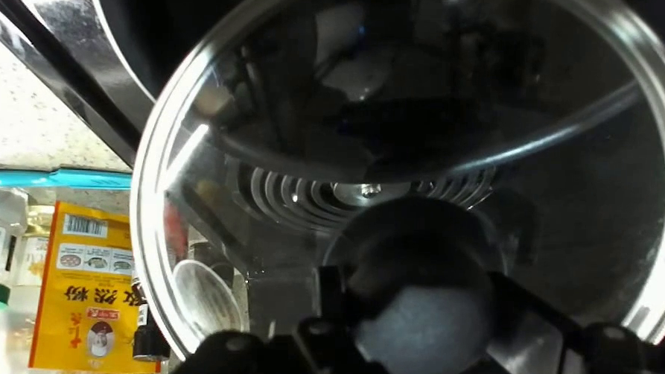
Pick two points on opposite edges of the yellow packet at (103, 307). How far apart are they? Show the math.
True size ≈ 16.3 cm
Edges: (93, 371), (118, 215)
Size in pixels = √((118 − 93)² + (371 − 215)²) = 158 px
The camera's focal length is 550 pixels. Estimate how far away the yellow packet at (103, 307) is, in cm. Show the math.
Distance = focal length × true size / size in pixels = 550 × 16.3 / 158 = 56.7 cm
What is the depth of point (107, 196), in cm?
55.0
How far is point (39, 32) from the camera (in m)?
0.282
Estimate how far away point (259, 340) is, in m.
0.120
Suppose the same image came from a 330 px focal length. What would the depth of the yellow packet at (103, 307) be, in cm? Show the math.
Distance = focal length × true size / size in pixels = 330 × 16.3 / 158 = 34.0 cm
